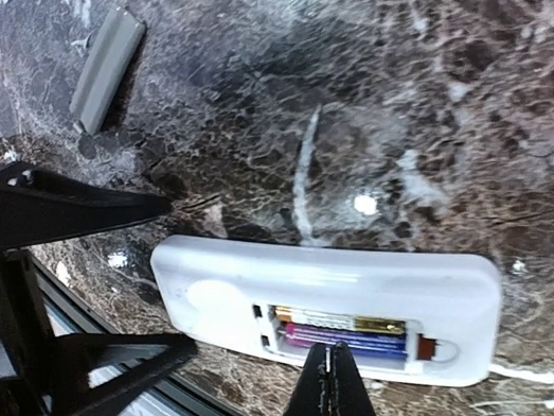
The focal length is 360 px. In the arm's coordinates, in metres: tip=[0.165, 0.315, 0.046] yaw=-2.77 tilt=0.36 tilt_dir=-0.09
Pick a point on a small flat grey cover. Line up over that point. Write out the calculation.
Small flat grey cover: at (107, 68)
Going straight down, the gripper lands at: (344, 324)
Gap right in the picture ≈ -0.106 m
Gap up in the picture ≈ 0.081 m
Picture right, in the arm's axes = (cos(yaw), sin(yaw)) = (cos(-2.77), sin(-2.77)) = (-0.932, -0.363)
Picture up, in the arm's axes = (-sin(yaw), cos(yaw)) = (0.363, -0.932)
Move = gap right × picture right + gap up × picture up = -0.106 × (-0.932, -0.363) + 0.081 × (0.363, -0.932) = (0.128, -0.037) m
Goal = tip + move = (0.165, 0.315) + (0.128, -0.037) = (0.293, 0.278) m
Length of the move = √(0.128² + (-0.037)²) = 0.133 m
Lined up to begin with (within 0.02 m)? 0.133 ≥ 0.02, so no
